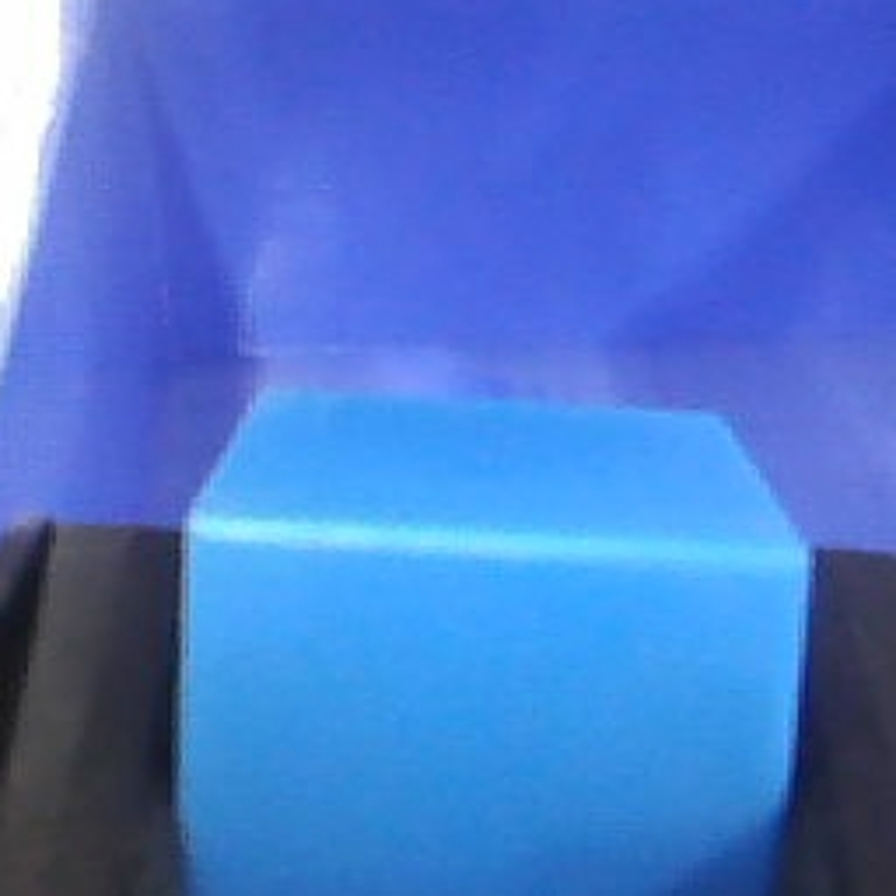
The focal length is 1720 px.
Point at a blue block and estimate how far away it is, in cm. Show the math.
Position in the image: (495, 663)
Opposite edges: (182, 739), (790, 768)
Apparent size = sqrt((790 - 182)^2 + (768 - 739)^2) = 609 px
Actual size: about 3.4 cm
Depth = focal length * actual size / apparent size = 1720 * 3.4 / 609 = 9.6 cm
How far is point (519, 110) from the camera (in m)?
0.608
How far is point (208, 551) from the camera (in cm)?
9.6
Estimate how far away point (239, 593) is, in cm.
9.6
